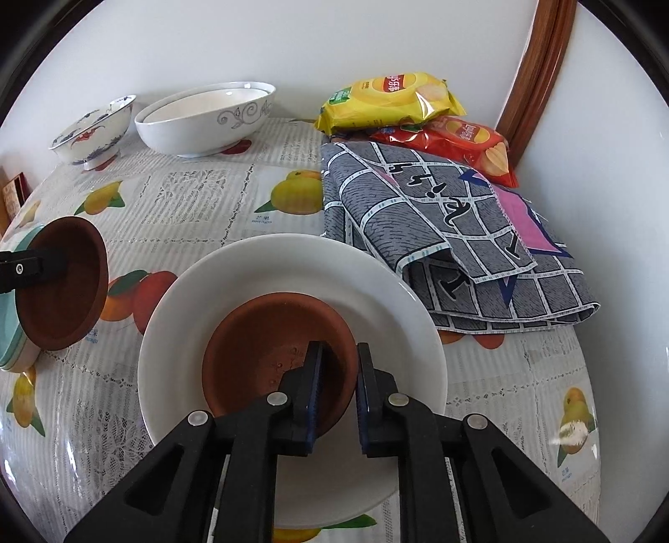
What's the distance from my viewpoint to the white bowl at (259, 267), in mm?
119 mm.
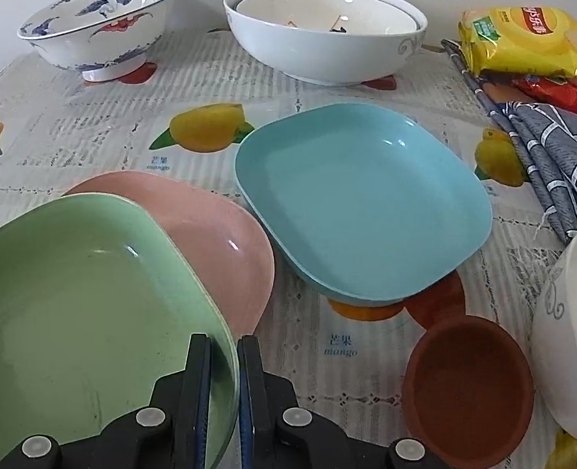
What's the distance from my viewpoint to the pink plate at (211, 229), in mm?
198 mm.
